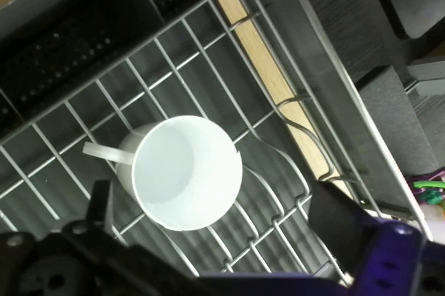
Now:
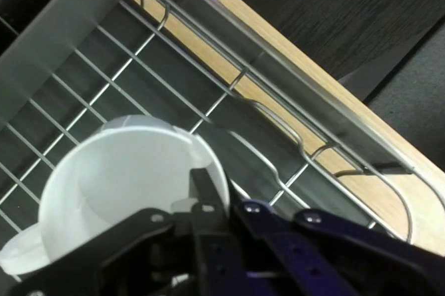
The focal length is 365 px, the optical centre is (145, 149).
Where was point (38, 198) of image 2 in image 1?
[74, 176]
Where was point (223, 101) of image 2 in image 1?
[268, 117]
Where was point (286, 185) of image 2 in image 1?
[297, 200]
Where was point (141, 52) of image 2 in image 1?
[208, 48]
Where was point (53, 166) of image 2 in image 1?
[97, 145]
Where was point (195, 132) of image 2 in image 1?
[236, 138]
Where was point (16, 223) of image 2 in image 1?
[44, 198]
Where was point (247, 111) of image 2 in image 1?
[279, 128]
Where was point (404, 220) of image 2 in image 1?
hidden
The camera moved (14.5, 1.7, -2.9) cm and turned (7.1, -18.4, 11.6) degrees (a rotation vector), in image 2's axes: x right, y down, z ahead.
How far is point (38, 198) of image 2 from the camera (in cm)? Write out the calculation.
Same point in image 1: (74, 176)
Lens distortion: small
With the camera's turn undone = (74, 176) rotated by (-7.1, 18.4, -11.6) degrees = (203, 224)
Parallax in x = 203 - 38 = 165 px
Pixels from centre = 203 - 145 = 58 px
Depth = (focal length * move right - pixels from centre * move ahead) / parallax = (365 * 14.5 - 58 * (-2.9)) / 165 = (5292.5 - (-168.2)) / 165 = 5460.7 / 165 = 33.1 cm
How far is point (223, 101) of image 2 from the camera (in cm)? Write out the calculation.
Same point in image 1: (268, 117)
Lens distortion: small
With the camera's turn undone = (268, 117) rotated by (-7.1, 18.4, -11.6) degrees = (411, 119)
Parallax in x = 411 - 223 = 188 px
Pixels from centre = 411 - 145 = 266 px
Depth = (focal length * move right - pixels from centre * move ahead) / parallax = (365 * 14.5 - 266 * (-2.9)) / 188 = (5292.5 - (-771.4)) / 188 = 6063.9 / 188 = 32.3 cm
